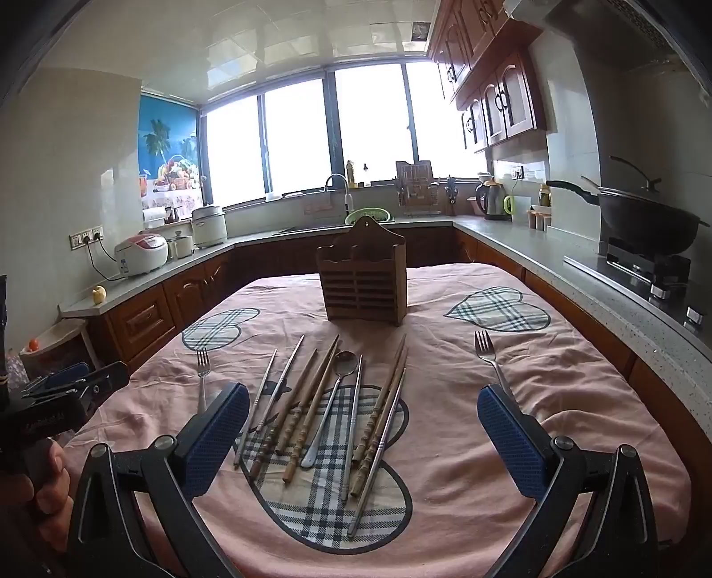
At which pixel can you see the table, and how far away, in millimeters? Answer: (556, 400), 225 mm
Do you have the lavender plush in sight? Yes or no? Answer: no
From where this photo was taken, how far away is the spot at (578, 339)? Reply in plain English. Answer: From the viewpoint of this photo, the spot at (578, 339) is 317 mm away.
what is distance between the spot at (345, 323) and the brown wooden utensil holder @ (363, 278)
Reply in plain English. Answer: The estimated distance from the brown wooden utensil holder @ (363, 278) to the spot at (345, 323) is 88 mm.
